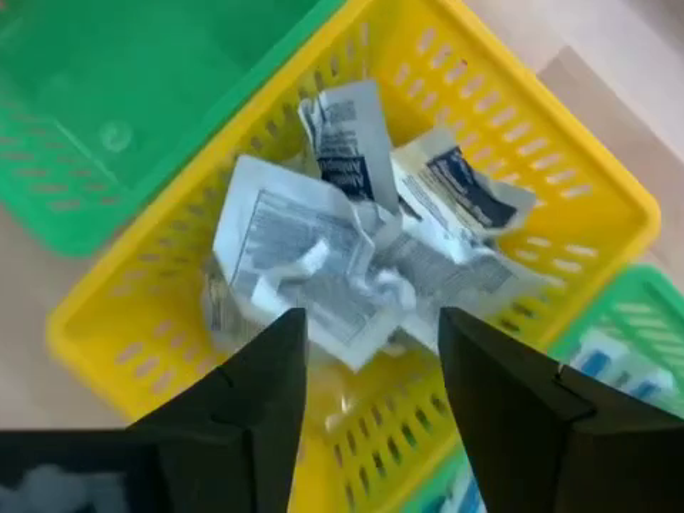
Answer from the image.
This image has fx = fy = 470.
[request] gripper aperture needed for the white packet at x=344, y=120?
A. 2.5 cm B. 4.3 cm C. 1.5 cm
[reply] A
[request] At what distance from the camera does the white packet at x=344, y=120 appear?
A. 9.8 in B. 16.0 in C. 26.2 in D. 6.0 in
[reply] D
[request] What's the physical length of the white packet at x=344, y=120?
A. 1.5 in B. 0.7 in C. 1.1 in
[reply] A
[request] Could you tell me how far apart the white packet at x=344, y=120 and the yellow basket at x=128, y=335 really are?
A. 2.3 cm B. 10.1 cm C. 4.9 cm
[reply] B
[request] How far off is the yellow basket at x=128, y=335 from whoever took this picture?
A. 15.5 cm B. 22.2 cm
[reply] A
